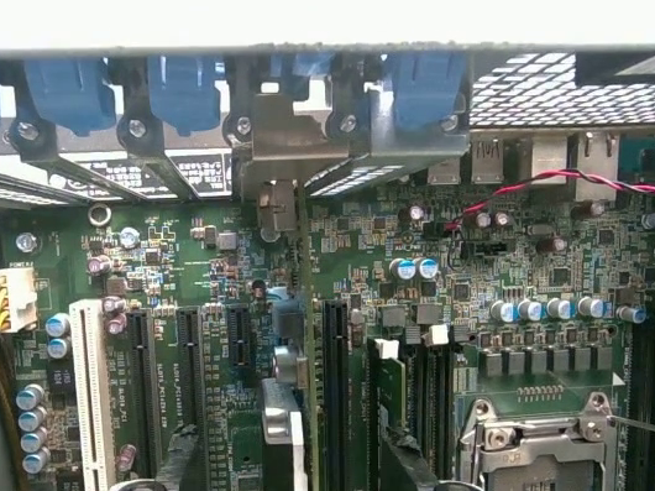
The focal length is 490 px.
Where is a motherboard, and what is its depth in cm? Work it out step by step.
Location: (472, 332)
Edge pixels: (18, 402), (630, 362)
Span in pixels = √((630 - 18)² + (402 - 362)²) = 613 px
Real span ≈ 27.8 cm
Distance = focal length × real span / span in pixels = 490 × 27.8 / 613 = 22.2 cm
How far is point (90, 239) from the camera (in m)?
0.206
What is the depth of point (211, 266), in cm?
21.0
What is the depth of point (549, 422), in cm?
22.3
